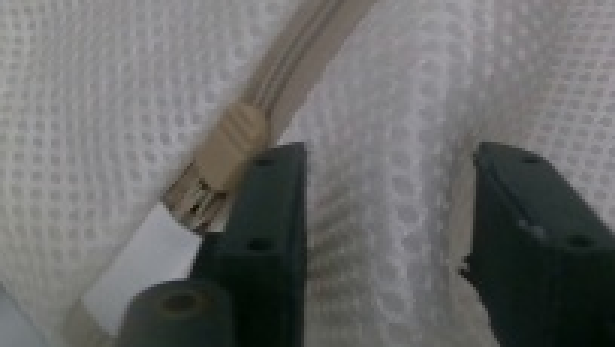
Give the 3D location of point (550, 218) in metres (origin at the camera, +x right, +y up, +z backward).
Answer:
(0.029, -0.005, -0.076)

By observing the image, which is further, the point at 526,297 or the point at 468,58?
the point at 468,58

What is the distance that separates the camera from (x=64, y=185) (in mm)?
119

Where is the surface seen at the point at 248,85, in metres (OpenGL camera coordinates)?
(-0.011, 0.016, -0.122)

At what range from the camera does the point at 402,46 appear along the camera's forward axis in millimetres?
116

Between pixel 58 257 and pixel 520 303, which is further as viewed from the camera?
pixel 58 257

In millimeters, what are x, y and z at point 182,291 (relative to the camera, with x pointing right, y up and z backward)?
(-13, -12, -70)

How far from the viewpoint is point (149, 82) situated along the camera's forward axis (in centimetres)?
12.3

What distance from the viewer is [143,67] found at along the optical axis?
4.97 inches

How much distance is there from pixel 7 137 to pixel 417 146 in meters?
0.077

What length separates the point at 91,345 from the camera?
0.125 meters

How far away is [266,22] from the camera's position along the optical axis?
119 mm

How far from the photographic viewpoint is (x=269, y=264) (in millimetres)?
73

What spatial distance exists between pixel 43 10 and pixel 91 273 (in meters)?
0.060

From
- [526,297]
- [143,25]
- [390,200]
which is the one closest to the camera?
[526,297]

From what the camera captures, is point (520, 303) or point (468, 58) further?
point (468, 58)

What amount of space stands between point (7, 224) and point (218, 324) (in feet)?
0.245

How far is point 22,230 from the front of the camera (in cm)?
12.1

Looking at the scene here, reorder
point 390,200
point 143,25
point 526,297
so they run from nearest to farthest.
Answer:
1. point 526,297
2. point 390,200
3. point 143,25

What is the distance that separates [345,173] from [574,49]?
80 millimetres

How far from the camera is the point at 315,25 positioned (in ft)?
0.406

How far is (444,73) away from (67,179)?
0.069 metres

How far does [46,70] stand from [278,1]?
5.1 cm
